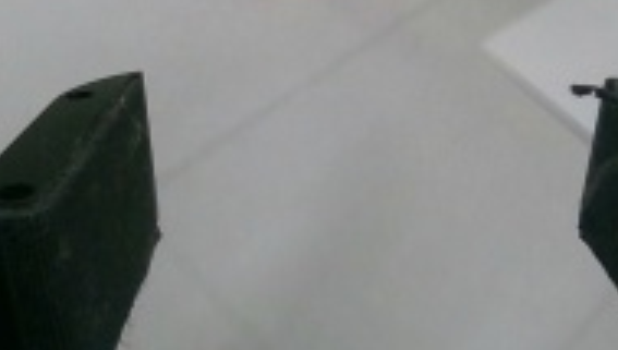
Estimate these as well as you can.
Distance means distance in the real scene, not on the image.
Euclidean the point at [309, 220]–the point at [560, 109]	8.1 cm.
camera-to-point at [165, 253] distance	15.6 cm.
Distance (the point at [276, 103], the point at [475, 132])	5.3 cm.
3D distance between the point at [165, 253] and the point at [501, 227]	8.0 cm.
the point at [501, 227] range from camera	17.1 cm.
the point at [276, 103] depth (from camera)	18.4 cm.
